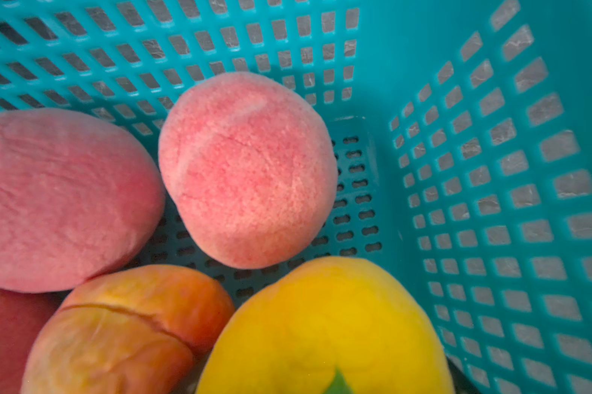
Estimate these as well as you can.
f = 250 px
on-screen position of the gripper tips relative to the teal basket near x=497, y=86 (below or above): below
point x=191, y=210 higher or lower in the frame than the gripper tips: higher
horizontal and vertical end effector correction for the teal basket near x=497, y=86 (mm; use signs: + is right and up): (+58, +78)
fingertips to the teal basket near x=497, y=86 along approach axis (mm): 28
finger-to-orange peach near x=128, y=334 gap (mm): 65
